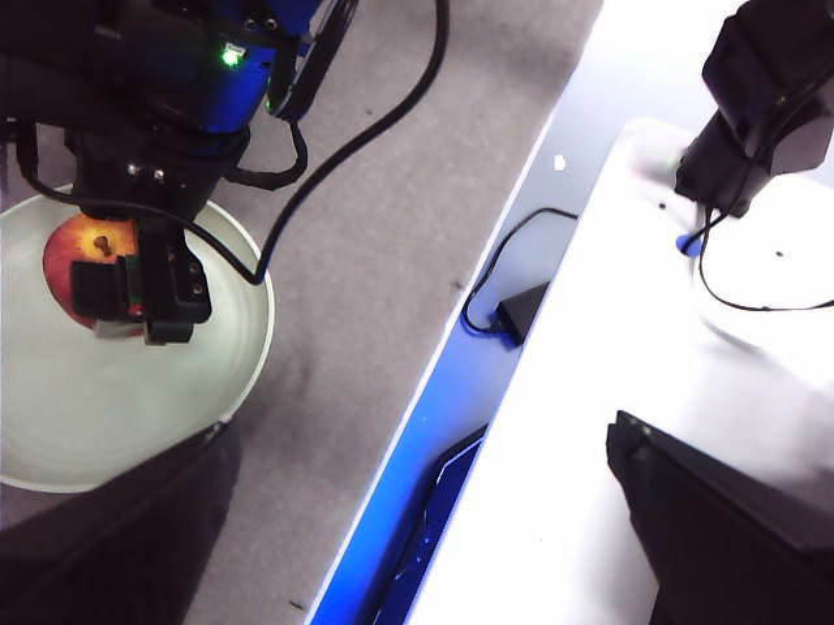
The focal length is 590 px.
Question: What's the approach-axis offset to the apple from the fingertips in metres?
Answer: 0.180

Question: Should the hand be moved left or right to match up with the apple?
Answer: left

